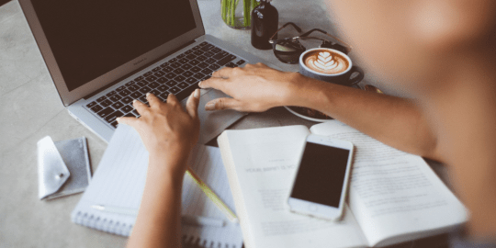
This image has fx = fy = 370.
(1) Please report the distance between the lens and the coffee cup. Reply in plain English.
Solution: Seen from the camera, the coffee cup lies at a depth of 58.7 cm.
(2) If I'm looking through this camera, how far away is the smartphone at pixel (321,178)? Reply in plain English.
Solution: The estimated depth of the smartphone at pixel (321,178) from the camera is 45.2 cm.
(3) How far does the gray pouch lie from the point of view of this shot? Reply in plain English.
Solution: The depth of the gray pouch is 48.1 cm.
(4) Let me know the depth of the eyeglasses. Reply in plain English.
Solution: In this image, the depth of the eyeglasses is roughly 70.5 cm.
